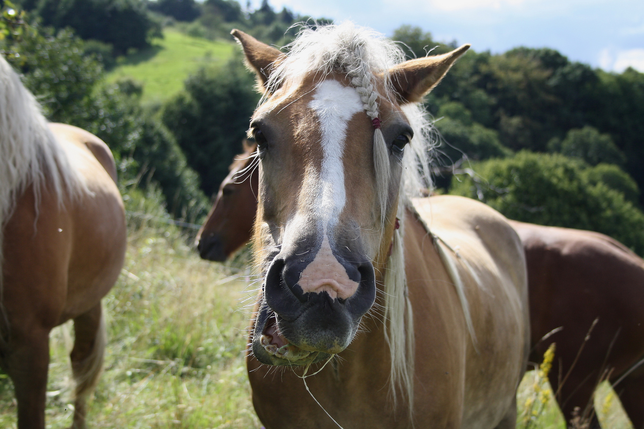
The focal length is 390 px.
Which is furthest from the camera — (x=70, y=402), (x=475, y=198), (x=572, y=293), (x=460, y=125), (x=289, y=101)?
(x=460, y=125)

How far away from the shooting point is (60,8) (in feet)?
88.9

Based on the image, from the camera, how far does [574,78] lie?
147 ft

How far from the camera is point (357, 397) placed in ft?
5.16

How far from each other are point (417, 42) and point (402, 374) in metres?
39.4

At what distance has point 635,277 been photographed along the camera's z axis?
11.5ft

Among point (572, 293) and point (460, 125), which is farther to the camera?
point (460, 125)

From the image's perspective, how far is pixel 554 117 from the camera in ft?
145

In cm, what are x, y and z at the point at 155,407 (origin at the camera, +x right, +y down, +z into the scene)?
(-127, 148, 299)

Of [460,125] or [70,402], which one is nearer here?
[70,402]

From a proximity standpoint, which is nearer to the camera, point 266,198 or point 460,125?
point 266,198

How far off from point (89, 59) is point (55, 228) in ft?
33.4

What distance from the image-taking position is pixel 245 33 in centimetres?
202

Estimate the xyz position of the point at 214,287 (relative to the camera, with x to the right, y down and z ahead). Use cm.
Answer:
(-142, 97, 515)

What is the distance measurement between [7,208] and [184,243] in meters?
5.12

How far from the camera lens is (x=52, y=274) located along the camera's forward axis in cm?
215

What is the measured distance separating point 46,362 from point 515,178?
1768cm

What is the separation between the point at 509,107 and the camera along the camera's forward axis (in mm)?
42938

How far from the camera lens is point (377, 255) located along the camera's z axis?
4.61ft

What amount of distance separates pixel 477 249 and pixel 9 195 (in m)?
2.78

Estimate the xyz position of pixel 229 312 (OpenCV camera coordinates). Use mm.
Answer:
(-1086, 1152, 4598)

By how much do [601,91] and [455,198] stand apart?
5301 cm

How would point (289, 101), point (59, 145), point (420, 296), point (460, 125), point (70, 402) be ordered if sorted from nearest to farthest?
point (289, 101), point (420, 296), point (59, 145), point (70, 402), point (460, 125)
